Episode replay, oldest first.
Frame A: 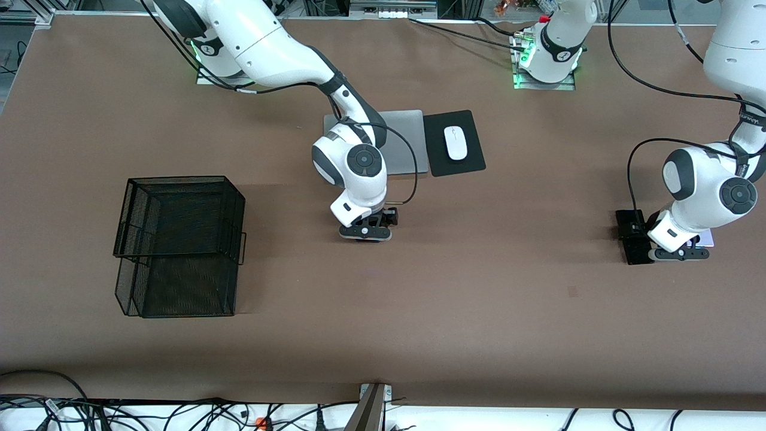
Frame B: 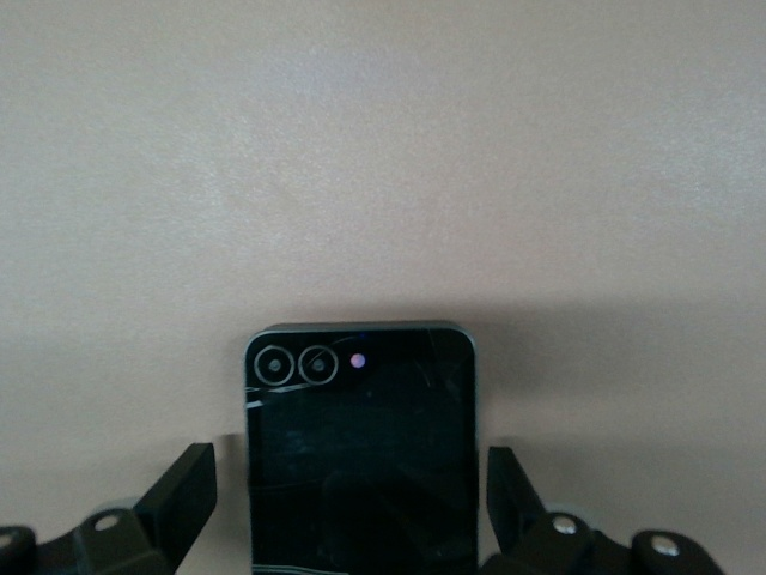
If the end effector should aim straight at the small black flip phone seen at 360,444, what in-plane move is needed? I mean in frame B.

right: 0.003 m, up: 0.016 m

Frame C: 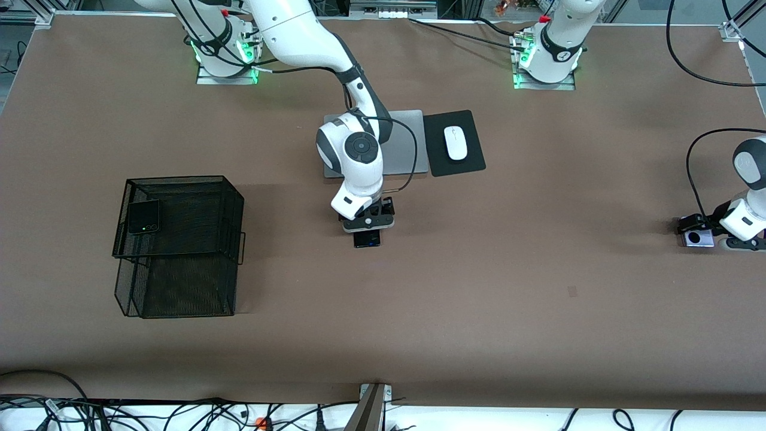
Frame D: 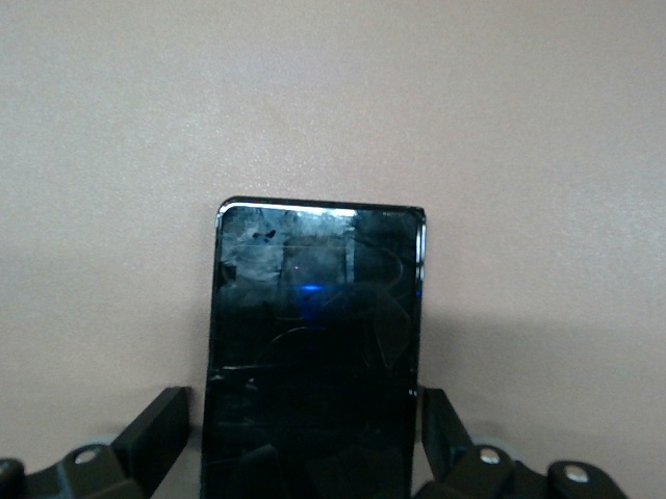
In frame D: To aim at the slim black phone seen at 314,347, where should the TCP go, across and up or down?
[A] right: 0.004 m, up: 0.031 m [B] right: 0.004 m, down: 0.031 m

[A]

